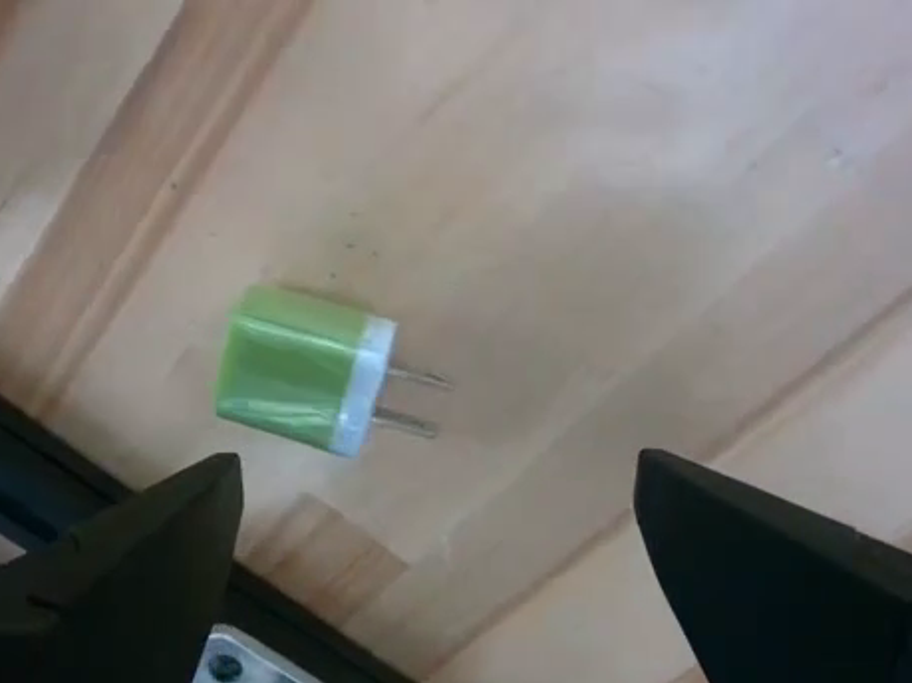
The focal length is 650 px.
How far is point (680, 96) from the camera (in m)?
0.133
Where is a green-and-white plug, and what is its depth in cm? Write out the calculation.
Pixel: (306, 372)
Edges: (308, 446), (353, 306)
Size in the image = sqrt((353 - 308)^2 + (446 - 306)^2) = 147 px
Actual size: about 3.3 cm
Distance from the camera = focal length * actual size / size in the image = 650 * 3.3 / 147 = 14.6 cm
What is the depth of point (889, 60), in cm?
12.8
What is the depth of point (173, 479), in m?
0.093
